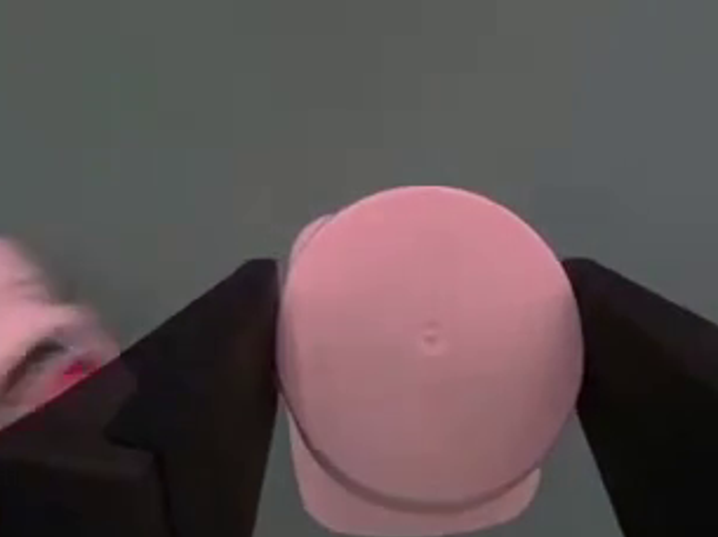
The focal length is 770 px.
will need to grip the cap at pixel (427, 314), how wide is it

3.7 cm

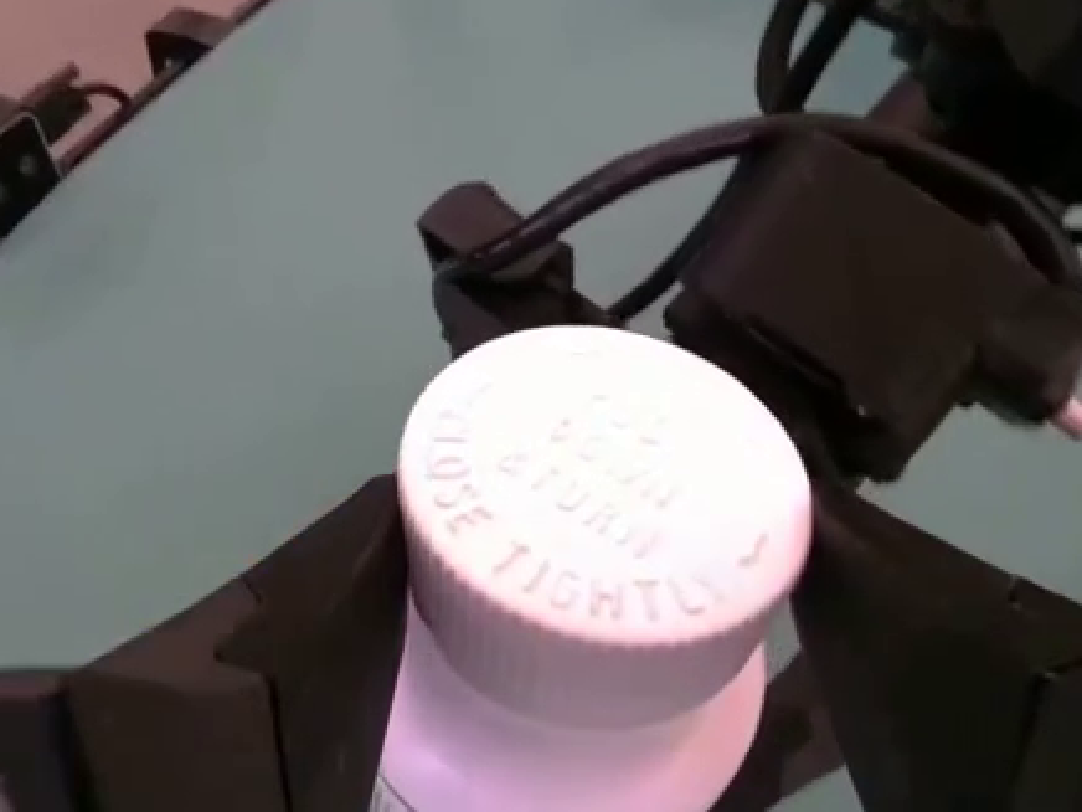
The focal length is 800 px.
will need to grip the white cap at pixel (601, 478), how wide is it

4.6 cm

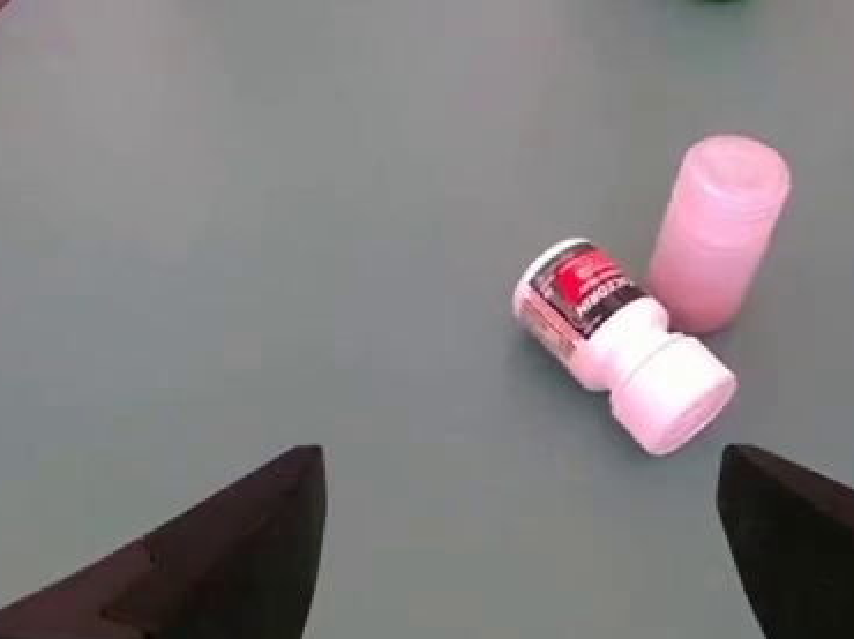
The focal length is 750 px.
will need to grip the labelled white bottle at pixel (592, 317), how wide is it

3.4 cm

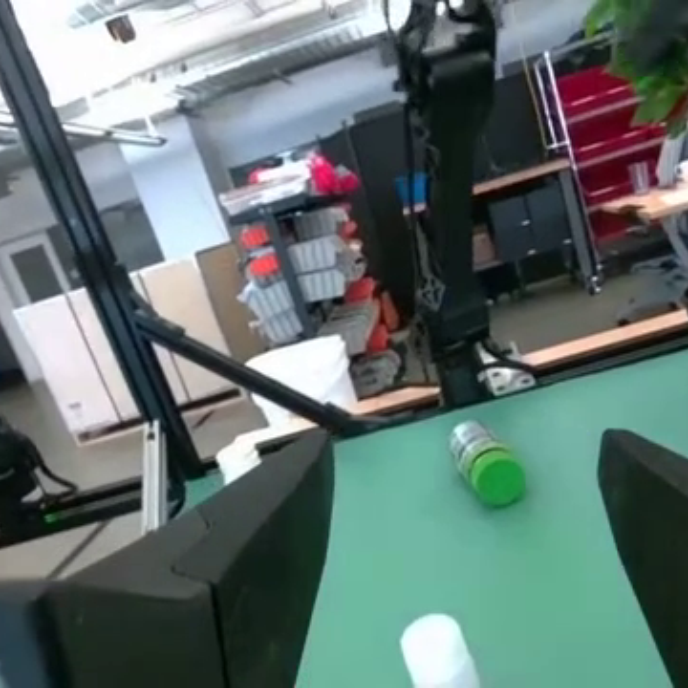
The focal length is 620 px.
will need to grip the green cap at pixel (499, 476), how wide is it

4.2 cm

